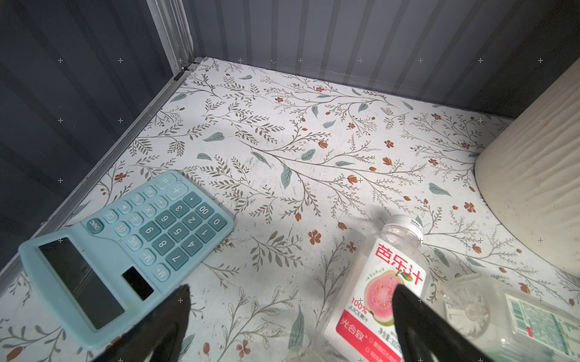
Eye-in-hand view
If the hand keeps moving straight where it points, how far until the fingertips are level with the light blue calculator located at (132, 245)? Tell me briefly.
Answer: Estimated 9.3 cm.
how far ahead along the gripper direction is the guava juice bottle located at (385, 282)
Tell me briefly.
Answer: About 6.4 cm along the axis.
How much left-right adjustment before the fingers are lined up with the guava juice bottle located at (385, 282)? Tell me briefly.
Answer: It's 8.8 cm to the right.
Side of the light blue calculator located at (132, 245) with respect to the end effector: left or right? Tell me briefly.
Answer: Left, I think.
